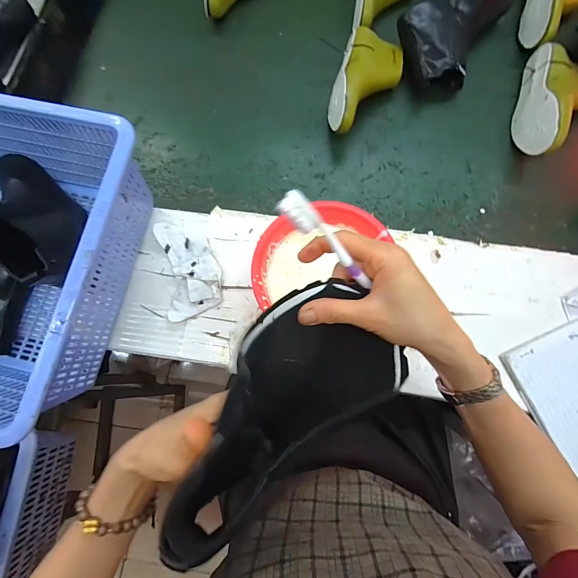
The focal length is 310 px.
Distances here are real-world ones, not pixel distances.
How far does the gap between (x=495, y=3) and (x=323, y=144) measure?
1.373 feet

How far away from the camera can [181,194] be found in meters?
0.553

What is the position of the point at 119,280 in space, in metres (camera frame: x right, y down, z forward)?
(-0.243, -0.012, 0.438)

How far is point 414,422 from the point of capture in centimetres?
47.4

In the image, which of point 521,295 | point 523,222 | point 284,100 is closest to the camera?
point 521,295

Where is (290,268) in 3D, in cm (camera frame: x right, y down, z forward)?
(0.2, -2.9, 44.1)

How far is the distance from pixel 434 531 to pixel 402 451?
0.700ft

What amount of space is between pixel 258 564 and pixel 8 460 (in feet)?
1.134

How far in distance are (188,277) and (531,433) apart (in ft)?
1.422

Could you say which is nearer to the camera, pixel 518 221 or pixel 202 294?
pixel 202 294

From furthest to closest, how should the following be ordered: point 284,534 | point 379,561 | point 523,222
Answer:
point 523,222
point 284,534
point 379,561

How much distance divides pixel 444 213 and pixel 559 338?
251mm

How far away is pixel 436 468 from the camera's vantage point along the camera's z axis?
44.8cm

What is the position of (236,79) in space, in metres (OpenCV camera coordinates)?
(-0.106, -0.425, 0.622)

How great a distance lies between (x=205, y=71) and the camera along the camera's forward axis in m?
0.628

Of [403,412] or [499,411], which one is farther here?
[403,412]

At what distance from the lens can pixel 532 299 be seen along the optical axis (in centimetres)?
45.7

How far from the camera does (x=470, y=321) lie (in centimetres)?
45.6

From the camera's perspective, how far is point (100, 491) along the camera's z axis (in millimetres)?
256

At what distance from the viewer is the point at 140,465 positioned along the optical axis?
24.2cm

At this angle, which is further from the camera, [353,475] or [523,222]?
[523,222]

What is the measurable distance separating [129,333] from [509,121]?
30.12 inches

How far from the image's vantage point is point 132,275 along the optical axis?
481 millimetres
